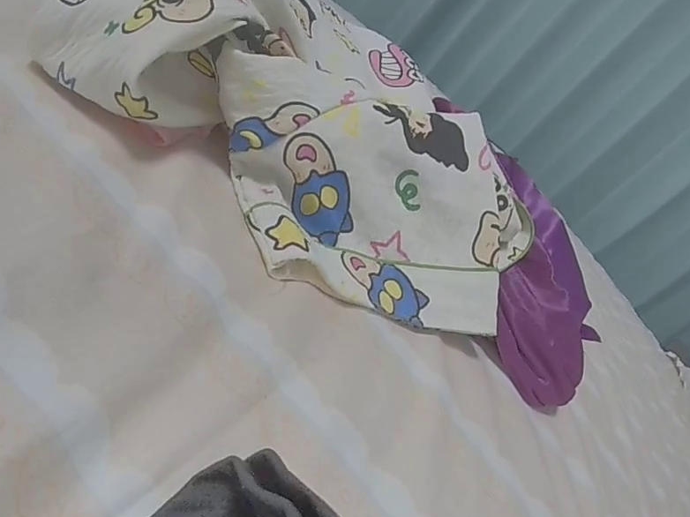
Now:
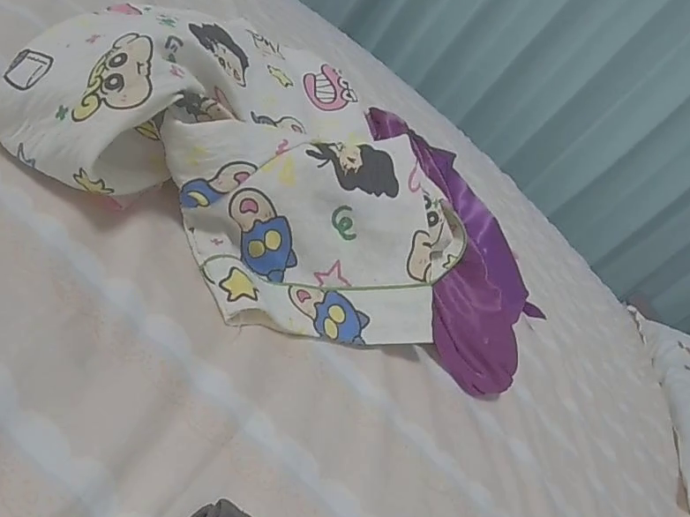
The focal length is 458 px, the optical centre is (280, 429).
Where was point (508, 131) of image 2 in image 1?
[558, 166]
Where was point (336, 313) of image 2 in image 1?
[392, 288]
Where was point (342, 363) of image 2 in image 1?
[397, 342]
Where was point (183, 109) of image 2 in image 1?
[244, 42]
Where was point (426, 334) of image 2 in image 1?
[490, 325]
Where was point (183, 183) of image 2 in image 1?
[235, 122]
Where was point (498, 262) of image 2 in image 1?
[563, 265]
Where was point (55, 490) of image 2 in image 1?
[28, 419]
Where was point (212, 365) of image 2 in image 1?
[248, 313]
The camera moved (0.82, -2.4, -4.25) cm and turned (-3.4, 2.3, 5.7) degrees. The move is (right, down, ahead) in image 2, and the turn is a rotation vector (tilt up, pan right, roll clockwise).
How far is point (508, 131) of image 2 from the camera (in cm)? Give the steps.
Same point in image 1: (558, 166)
Lens distortion: too large to triangulate
Depth by eye: about 114.7 cm
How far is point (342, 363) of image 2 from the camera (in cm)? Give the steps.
Same point in image 1: (397, 342)
Lens distortion: small
With the camera's turn undone = (397, 342) rotated by (3.4, -2.3, -5.7) degrees = (369, 304)
Parallax in y = 304 - 363 = -59 px
Pixels from centre = 304 - 429 = -125 px
Depth = (focal length * move down - pixels from centre * move ahead) / parallax = (458 * (-2.4) - (-125) * (-4.25)) / (-59) = (-1099.2 - 531.25) / (-59) = -1630.45 / (-59) = 27.6 cm
